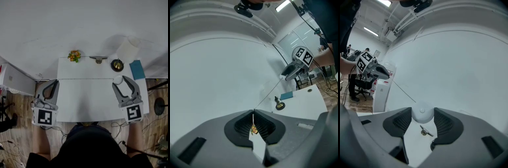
[request] Work out how far the spot at pixel (x=279, y=70) is from the camera's viewpoint. Measure in centimetres. A rough figure will do.
[reply] The spot at pixel (x=279, y=70) lies at roughly 128 centimetres from the camera.
[request] what is distance between the spot at pixel (x=283, y=81) and the tape at pixel (x=268, y=93)
Measure in centimetres. A rough figure will do.
[reply] Going straight from the spot at pixel (x=283, y=81) to the tape at pixel (x=268, y=93) covers 84 centimetres.
[request] is the spot at pixel (x=283, y=81) behind the tape at pixel (x=268, y=93) depth-wise
Yes or no?
[reply] Yes.
[request] camera to the spot at pixel (x=280, y=99) longer than camera to the spot at pixel (x=247, y=102)? Yes or no?
[reply] Yes.
